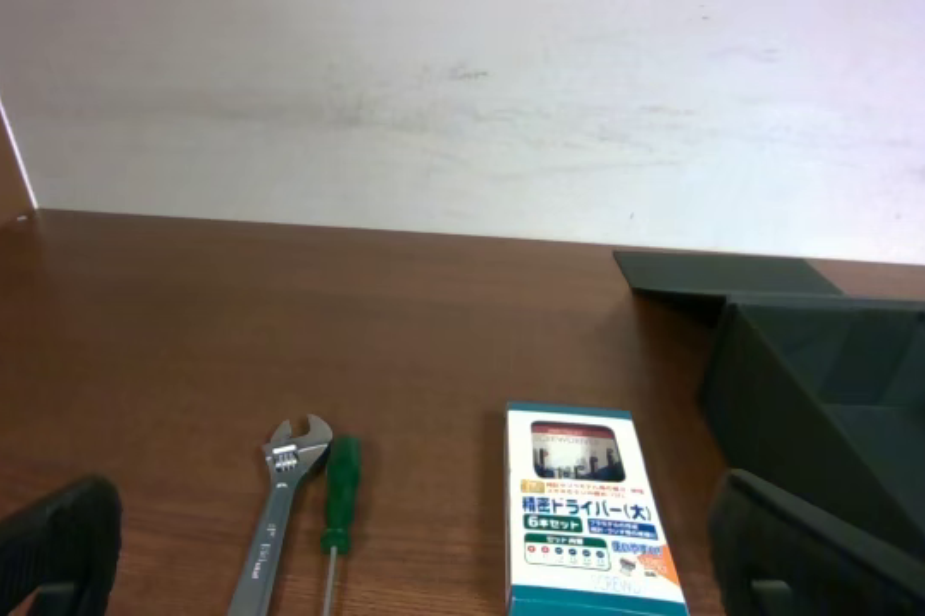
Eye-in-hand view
axial distance tip to the box at column 588, row 550 (millimeters) ... 111
lateral gap from the jaws to the box at column 588, row 550 (millimeters; count left as positive) ... -73
Image vertical correction to aim the gripper at the box at column 588, row 550 ... down
